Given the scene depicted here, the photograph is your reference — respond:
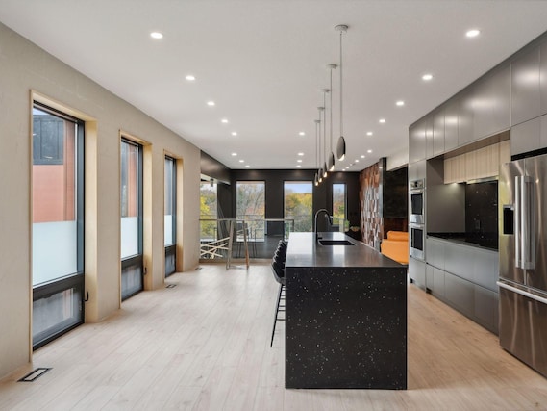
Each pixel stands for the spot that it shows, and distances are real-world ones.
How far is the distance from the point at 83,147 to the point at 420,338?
4197 mm

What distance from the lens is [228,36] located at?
10.4ft

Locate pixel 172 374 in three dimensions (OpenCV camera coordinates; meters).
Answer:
(-0.79, 1.32, 3.09)

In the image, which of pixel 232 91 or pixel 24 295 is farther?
pixel 232 91

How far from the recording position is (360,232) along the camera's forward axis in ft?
47.1

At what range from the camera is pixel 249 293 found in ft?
19.9

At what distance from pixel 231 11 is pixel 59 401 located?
9.58 feet

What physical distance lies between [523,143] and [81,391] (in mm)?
4039

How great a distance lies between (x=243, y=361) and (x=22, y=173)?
7.88 feet

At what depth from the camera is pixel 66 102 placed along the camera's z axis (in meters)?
3.93

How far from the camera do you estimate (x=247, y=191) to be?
47.2ft

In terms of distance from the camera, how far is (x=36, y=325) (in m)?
3.75

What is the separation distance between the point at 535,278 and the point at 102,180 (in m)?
4.46

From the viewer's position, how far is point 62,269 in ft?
13.7

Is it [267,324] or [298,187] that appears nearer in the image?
[267,324]

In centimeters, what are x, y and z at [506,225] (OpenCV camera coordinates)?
(199, 17, 328)

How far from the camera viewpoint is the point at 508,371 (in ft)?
10.1

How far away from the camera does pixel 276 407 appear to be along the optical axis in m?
2.55

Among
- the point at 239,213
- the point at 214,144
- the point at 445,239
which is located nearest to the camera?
the point at 445,239

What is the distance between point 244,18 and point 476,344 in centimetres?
356

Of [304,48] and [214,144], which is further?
[214,144]

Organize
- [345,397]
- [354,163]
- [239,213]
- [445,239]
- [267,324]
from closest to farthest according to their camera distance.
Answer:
[345,397]
[267,324]
[445,239]
[354,163]
[239,213]

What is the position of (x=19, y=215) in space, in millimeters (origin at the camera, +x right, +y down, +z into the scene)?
(-2059, 78, 3249)
